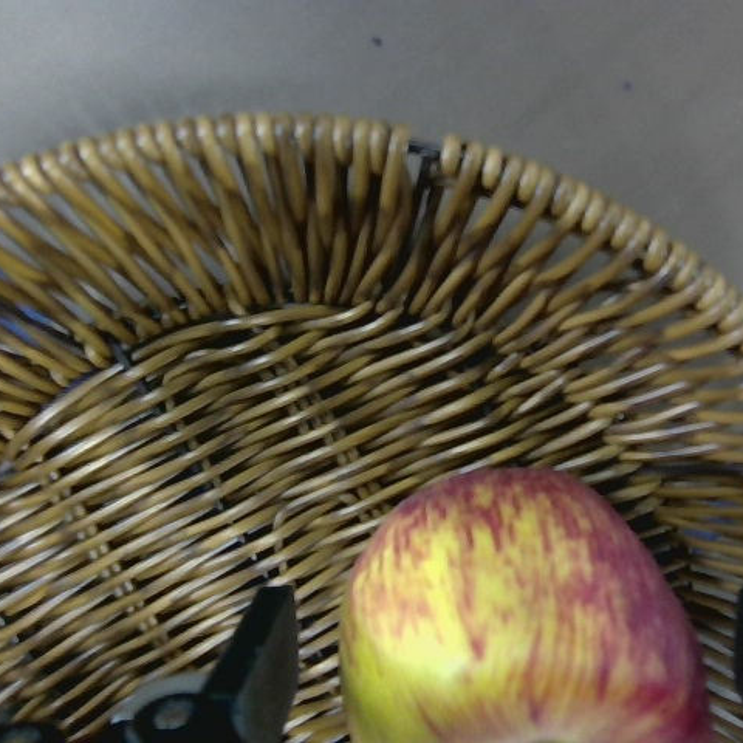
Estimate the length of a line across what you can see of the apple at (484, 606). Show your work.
Actual span ≈ 5.9 cm
Edge pixels: (344, 606), (681, 606)
Span in the image = 681 - 344 = 337 px
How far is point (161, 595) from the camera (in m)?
0.160
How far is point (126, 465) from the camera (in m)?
0.153
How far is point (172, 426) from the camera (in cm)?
15.2
